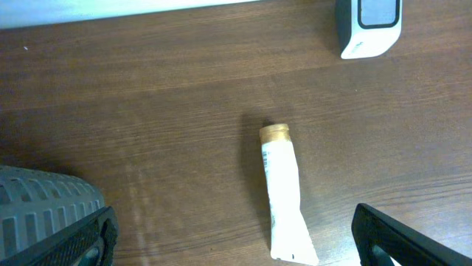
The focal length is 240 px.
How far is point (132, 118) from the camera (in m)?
0.410
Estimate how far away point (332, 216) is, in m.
0.408
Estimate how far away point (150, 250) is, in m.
0.380
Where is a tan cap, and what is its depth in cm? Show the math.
Pixel: (273, 133)
Edge pixels: (259, 135), (287, 132)
Apparent size = √((287 - 259)² + (135 - 132)²) = 28 px
Actual size ≈ 4.5 cm
Distance = focal length · actual size / apparent size = 240 · 4.5 / 28 = 38.6 cm
